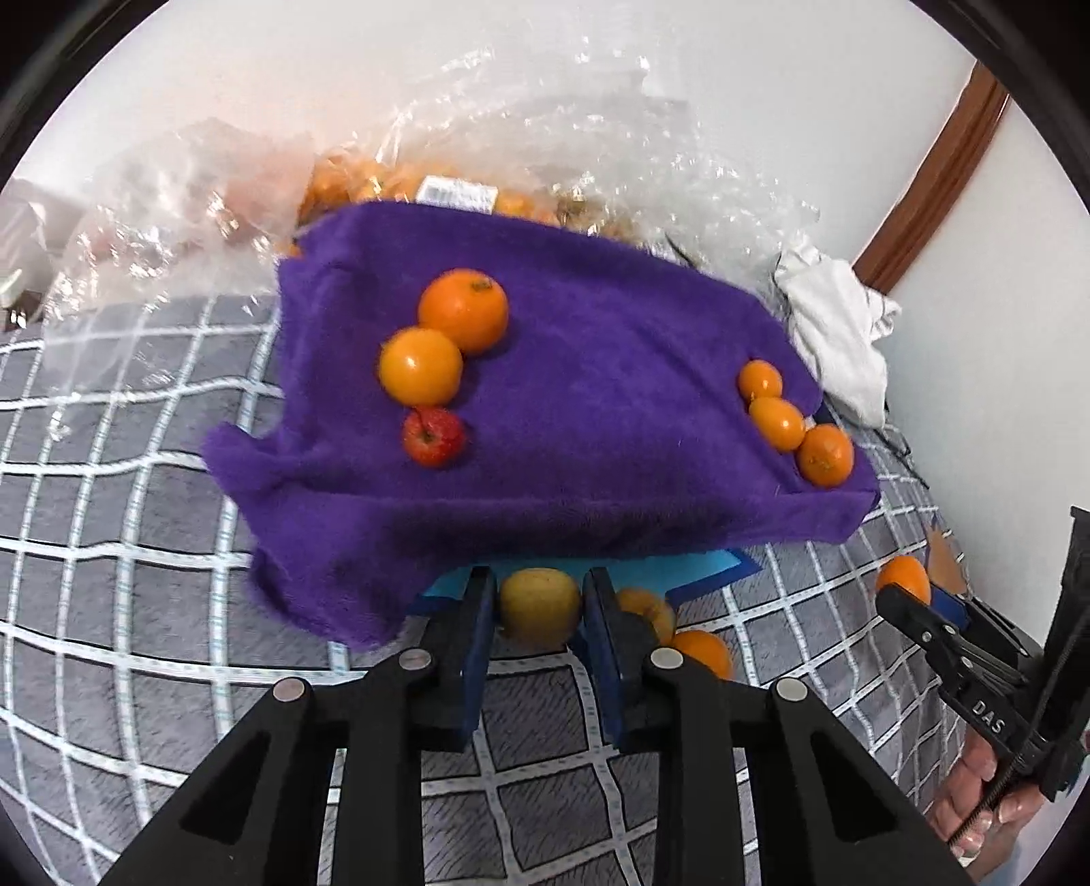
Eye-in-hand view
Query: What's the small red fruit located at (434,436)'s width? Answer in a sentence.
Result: The real-world width of the small red fruit located at (434,436) is close to 2.4 cm.
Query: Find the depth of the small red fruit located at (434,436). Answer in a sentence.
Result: Along the camera's viewing axis, the small red fruit located at (434,436) is 14.7 cm out.
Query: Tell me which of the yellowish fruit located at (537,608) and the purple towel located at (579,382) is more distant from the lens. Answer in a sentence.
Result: Between the yellowish fruit located at (537,608) and the purple towel located at (579,382), the one lying at greater depth is the purple towel.
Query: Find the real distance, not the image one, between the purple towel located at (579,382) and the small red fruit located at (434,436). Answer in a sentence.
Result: Going straight from the purple towel located at (579,382) to the small red fruit located at (434,436) covers 9.5 cm.
